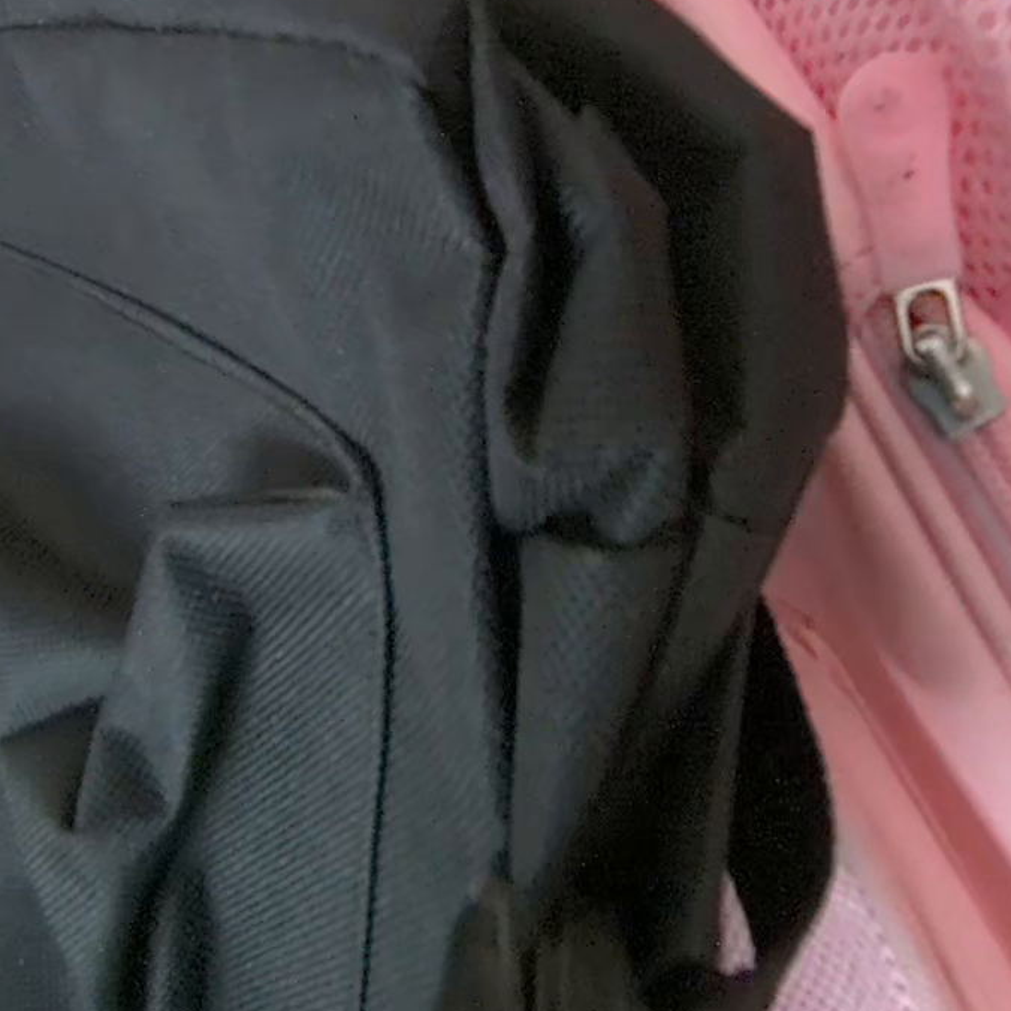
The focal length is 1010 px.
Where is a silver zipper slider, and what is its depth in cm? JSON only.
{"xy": [951, 380], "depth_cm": 12.1}
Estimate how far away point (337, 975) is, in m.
0.12
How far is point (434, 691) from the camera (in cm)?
10.4
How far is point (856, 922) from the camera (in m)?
0.12
